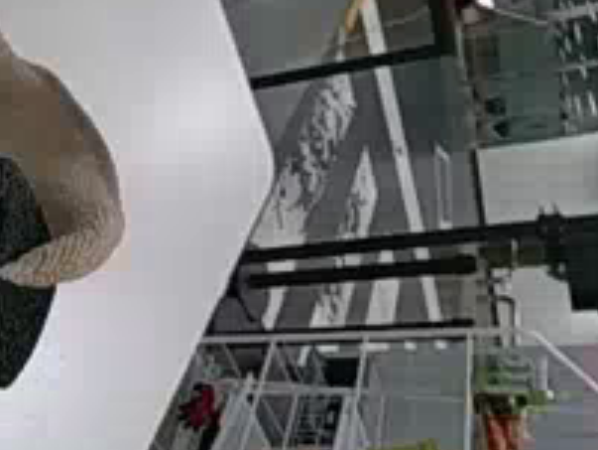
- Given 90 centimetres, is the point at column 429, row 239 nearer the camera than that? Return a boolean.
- false
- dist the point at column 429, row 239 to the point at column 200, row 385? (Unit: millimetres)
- I get 833 millimetres.
